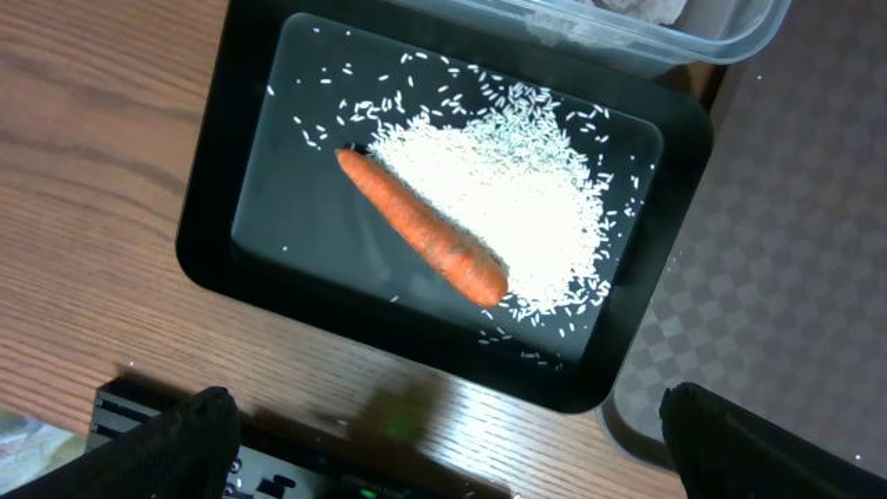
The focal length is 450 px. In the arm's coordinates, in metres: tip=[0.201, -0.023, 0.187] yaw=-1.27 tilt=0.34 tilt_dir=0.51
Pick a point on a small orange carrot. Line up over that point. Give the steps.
Small orange carrot: at (453, 255)
Where the gripper would land: (466, 271)
Gap right in the image: about -0.008 m
Gap up in the image: about 0.009 m
Image right, in the arm's axes = (cos(yaw), sin(yaw)) = (cos(-1.27), sin(-1.27)) = (0.296, -0.955)
Image up, in the arm's axes = (-sin(yaw), cos(yaw)) = (0.955, 0.296)
Move = gap right * image right + gap up * image up = -0.008 * (0.296, -0.955) + 0.009 * (0.955, 0.296) = (0.006, 0.010) m
Target = tip + move = (0.201, -0.023) + (0.006, 0.010) = (0.207, -0.013) m
Distance to move = sqrt(0.006^2 + 0.010^2) = 0.012 m
Lined up before the move (within 0.02 m)? 0.012 < 0.02, so yes
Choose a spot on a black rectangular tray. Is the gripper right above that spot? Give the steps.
Black rectangular tray: at (259, 172)
Where the gripper would land: (466, 271)
Gap right in the image: about -0.138 m
Gap up in the image: about 0.058 m
Image right, in the arm's axes = (cos(yaw), sin(yaw)) = (cos(-1.27), sin(-1.27)) = (0.296, -0.955)
Image up, in the arm's axes = (-sin(yaw), cos(yaw)) = (0.955, 0.296)
Move = gap right * image right + gap up * image up = -0.138 * (0.296, -0.955) + 0.058 * (0.955, 0.296) = (0.015, 0.149) m
Target = tip + move = (0.201, -0.023) + (0.015, 0.149) = (0.216, 0.126) m
Distance to move = sqrt(0.015^2 + 0.149^2) = 0.150 m
Lined up (within 0.02 m)? 0.150 >= 0.02, so no
